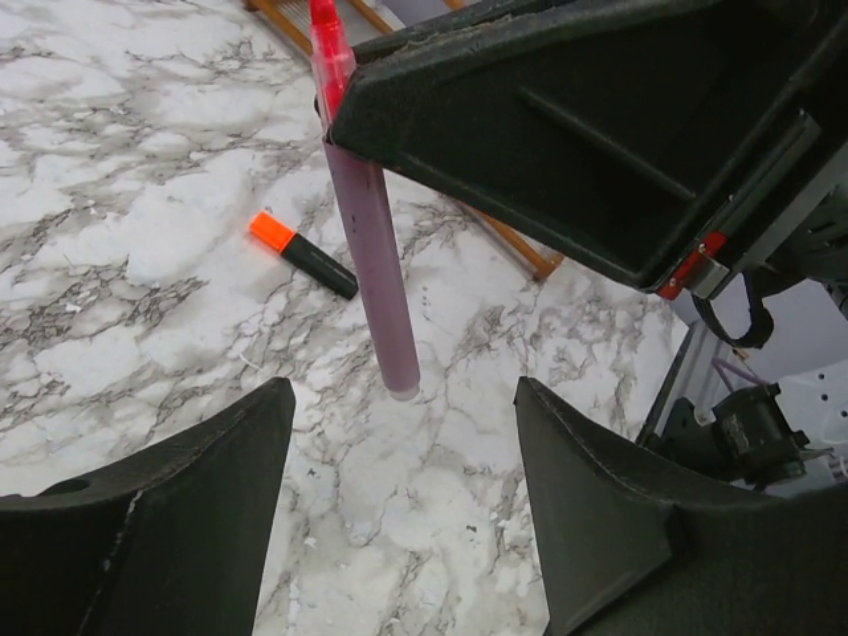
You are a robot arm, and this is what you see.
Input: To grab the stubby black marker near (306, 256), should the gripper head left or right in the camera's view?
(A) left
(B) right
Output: (A) left
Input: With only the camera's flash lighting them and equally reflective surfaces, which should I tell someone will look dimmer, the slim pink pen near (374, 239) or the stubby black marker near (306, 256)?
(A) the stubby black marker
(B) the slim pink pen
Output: (A) the stubby black marker
